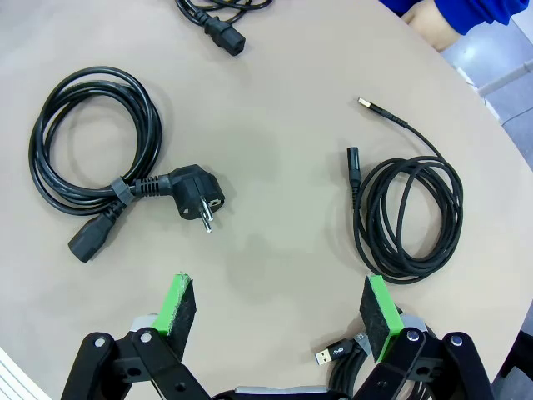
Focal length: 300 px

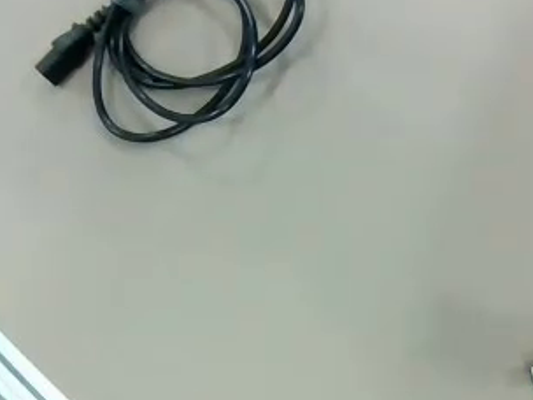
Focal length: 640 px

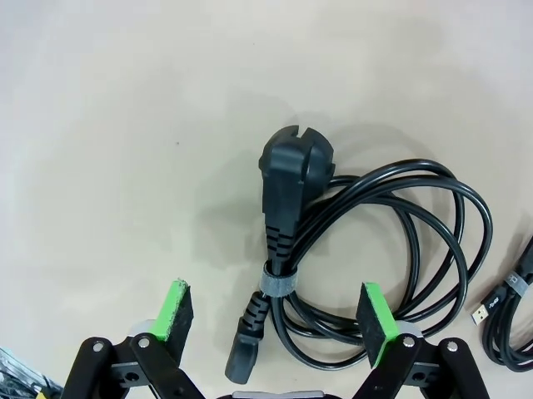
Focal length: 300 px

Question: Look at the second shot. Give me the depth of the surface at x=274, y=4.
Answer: Approximately 0.421 m.

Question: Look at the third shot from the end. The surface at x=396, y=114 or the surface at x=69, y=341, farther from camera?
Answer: The surface at x=396, y=114 lies farther out.

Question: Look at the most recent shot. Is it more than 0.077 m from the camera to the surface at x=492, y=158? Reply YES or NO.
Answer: YES

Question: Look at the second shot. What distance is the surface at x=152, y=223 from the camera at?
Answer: The depth is 0.404 m.

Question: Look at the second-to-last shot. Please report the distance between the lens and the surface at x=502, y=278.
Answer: Maybe 0.375 m.

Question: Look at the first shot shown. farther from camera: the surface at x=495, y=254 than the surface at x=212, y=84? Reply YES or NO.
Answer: YES

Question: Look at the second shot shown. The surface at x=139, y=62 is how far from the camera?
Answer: Roughly 0.418 m.

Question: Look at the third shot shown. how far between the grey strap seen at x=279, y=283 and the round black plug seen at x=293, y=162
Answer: Somewhere around 0.069 m.

